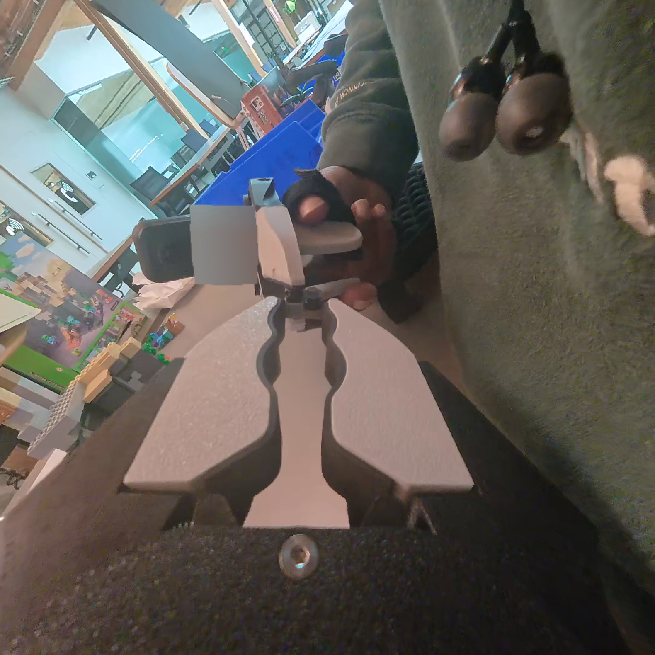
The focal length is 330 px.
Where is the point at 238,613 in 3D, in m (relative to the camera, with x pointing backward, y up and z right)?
(-0.043, -0.037, -0.012)

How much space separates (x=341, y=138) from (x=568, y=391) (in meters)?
0.239

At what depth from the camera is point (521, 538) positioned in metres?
0.058

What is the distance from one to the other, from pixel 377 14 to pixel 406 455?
1.079 ft

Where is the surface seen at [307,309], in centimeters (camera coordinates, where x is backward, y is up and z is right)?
(-14.0, 0.8, -0.9)

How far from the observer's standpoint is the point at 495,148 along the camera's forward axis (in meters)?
0.114

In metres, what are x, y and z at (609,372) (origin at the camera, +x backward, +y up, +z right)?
(-0.085, -0.011, 0.067)

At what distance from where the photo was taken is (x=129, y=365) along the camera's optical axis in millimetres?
351

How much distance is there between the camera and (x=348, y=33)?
28.5 centimetres

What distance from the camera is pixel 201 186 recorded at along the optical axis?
4125 mm

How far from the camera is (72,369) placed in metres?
0.558

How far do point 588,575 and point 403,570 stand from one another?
3.1 centimetres

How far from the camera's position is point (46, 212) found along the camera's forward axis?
177.89 inches

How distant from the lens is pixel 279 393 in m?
0.292

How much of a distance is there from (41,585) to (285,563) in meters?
0.036

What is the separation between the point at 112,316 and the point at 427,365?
0.731 meters

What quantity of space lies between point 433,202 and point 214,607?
0.535ft

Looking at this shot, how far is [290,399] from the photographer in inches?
10.99
